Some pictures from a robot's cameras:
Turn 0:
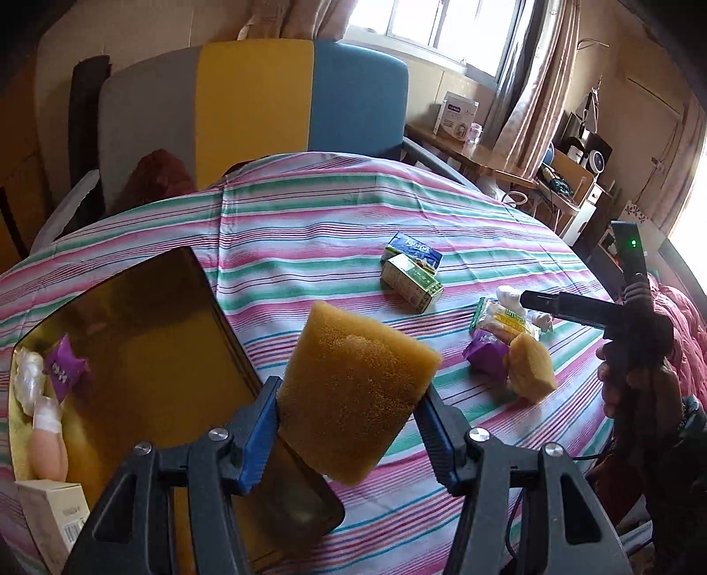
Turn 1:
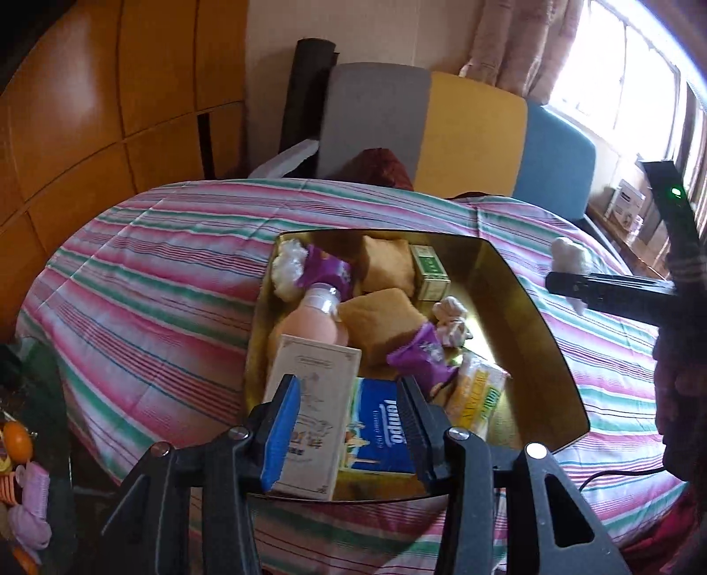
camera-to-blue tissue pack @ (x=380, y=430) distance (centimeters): 17.6
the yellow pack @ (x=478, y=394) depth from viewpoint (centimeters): 19.3
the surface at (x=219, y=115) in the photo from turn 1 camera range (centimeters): 86.6
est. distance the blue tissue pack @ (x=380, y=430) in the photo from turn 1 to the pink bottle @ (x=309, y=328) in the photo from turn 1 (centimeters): 10.1
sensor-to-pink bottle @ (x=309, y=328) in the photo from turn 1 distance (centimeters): 22.6
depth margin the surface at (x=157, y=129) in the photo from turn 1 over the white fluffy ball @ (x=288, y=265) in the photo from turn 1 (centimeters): 33.1
